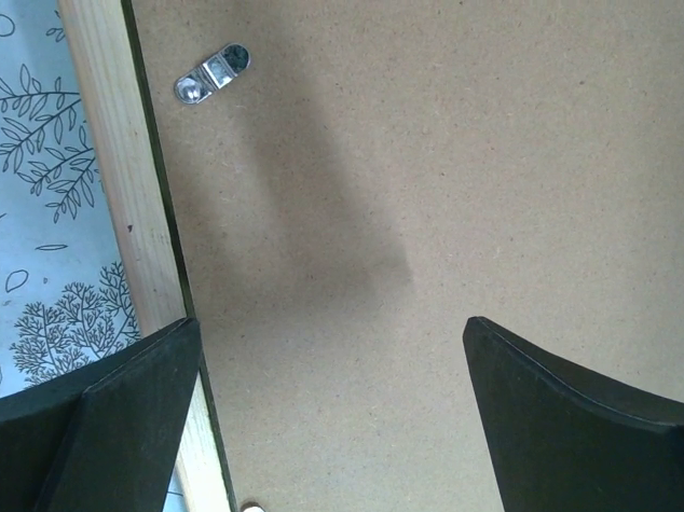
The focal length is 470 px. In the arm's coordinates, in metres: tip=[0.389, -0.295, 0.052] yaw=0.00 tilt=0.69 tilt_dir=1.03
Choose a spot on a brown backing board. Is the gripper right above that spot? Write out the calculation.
Brown backing board: pixel (465, 158)
Where the gripper would land: (309, 296)
Gap right in the image ≈ 0.064 m
Gap up in the image ≈ 0.048 m
Image right, in the arm's axes = (cos(yaw), sin(yaw)) = (cos(0.00), sin(0.00)) = (1.000, 0.000)
Image up, in the arm's axes = (-sin(yaw), cos(yaw)) = (0.000, 1.000)
Move = gap right × image right + gap up × image up = 0.064 × (1.000, 0.000) + 0.048 × (0.000, 1.000) = (0.064, 0.048) m
New position = tip + move = (0.389, -0.295) + (0.064, 0.048) = (0.453, -0.247) m
Length of the move = √(0.064² + 0.048²) = 0.080 m
Lined up (within 0.02 m)? 0.080 ≥ 0.02, so no
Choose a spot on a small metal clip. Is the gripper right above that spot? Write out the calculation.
Small metal clip: pixel (220, 69)
Where the gripper would land: (309, 296)
Gap right in the image ≈ -0.027 m
Gap up in the image ≈ 0.077 m
Image right, in the arm's axes = (cos(yaw), sin(yaw)) = (cos(0.00), sin(0.00)) = (1.000, 0.000)
Image up, in the arm's axes = (-sin(yaw), cos(yaw)) = (0.000, 1.000)
Move = gap right × image right + gap up × image up = -0.027 × (1.000, 0.000) + 0.077 × (0.000, 1.000) = (-0.027, 0.077) m
New position = tip + move = (0.389, -0.295) + (-0.027, 0.077) = (0.362, -0.218) m
Length of the move = √((-0.027)² + 0.077²) = 0.082 m
Lined up (within 0.02 m)? 0.082 ≥ 0.02, so no
